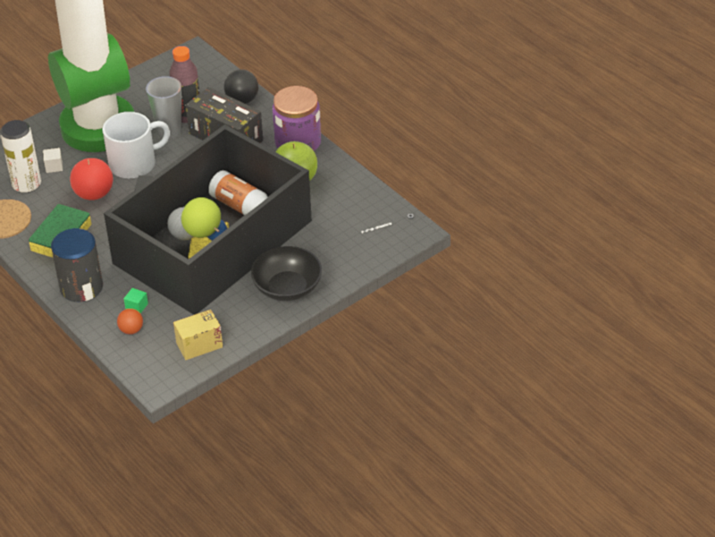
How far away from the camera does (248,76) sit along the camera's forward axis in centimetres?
317.2

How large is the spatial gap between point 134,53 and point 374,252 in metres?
2.036

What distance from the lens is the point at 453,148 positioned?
14.497 ft

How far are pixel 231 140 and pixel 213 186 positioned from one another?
0.090 meters

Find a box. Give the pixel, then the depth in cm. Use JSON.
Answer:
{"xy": [197, 335], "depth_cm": 271.2}

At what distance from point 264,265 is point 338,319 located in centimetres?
112.8

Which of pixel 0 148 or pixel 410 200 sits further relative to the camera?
pixel 410 200

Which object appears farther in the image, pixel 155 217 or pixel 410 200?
pixel 410 200

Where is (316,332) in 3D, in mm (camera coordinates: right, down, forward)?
(-96, 151, 3951)

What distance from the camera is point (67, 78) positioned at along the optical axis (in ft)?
9.852

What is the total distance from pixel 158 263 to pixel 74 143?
437mm

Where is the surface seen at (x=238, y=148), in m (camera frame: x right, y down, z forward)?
(-0.213, -0.215, 2.980)

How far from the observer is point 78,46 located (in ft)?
9.759

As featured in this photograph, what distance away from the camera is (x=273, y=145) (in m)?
3.123

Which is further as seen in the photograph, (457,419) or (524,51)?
(524,51)

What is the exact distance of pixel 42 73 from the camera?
468.5 cm

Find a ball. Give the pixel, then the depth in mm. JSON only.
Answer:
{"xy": [241, 86], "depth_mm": 3164}

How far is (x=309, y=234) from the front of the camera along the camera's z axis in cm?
294.9

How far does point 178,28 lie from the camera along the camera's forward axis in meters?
4.825
